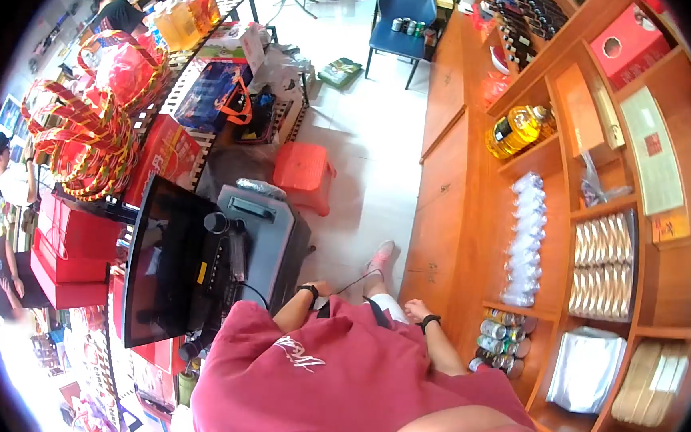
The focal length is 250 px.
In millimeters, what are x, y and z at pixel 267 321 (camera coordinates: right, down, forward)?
(-168, 222, 468)

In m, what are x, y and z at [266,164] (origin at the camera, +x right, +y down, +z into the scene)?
(-0.427, -0.280, 1.257)

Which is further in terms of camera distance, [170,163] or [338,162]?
[338,162]

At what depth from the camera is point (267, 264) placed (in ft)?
2.211

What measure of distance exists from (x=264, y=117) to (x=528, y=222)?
1295 mm

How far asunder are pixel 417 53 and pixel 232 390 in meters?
2.108

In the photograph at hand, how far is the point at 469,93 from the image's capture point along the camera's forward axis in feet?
3.365

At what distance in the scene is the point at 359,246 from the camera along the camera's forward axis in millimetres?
1622

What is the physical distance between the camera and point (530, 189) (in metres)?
0.822

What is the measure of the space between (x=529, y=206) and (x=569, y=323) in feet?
1.796

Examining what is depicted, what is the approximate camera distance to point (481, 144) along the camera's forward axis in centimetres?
95.6

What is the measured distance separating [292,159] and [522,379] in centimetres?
154.9

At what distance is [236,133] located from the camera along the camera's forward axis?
3.740ft

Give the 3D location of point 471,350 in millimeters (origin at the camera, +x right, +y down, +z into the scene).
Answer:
(507, 543, 792)

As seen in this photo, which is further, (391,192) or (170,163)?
(391,192)

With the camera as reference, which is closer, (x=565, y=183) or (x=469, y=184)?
(x=565, y=183)

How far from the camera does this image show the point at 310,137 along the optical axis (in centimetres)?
174.7

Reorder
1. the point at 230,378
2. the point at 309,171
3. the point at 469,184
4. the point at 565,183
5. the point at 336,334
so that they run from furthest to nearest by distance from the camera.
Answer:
1. the point at 309,171
2. the point at 469,184
3. the point at 565,183
4. the point at 336,334
5. the point at 230,378

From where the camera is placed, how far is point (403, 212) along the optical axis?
1.659 metres

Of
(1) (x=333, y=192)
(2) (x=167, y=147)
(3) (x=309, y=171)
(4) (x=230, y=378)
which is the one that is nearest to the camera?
(4) (x=230, y=378)

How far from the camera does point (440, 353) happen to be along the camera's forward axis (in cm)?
50.7

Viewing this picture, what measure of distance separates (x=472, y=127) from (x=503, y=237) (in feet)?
1.696

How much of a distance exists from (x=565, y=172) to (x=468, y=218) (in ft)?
1.467
